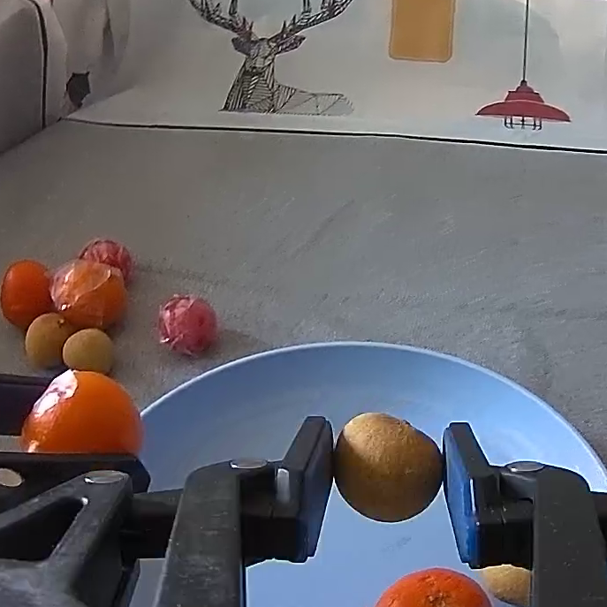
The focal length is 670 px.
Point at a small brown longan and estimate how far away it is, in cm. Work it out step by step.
Pixel: (387, 463)
Edge pixels: (369, 517), (404, 421)
Size in pixels = √((404 - 369)² + (517 - 421)²) = 102 px
Actual size ≈ 2.1 cm
Distance from the camera = focal length × actual size / size in pixels = 670 × 2.1 / 102 = 13.8 cm
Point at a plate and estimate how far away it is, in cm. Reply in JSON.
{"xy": [245, 407], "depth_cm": 27.5}
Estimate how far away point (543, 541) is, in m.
0.078
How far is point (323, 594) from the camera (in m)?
0.217
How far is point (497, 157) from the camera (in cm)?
49.4
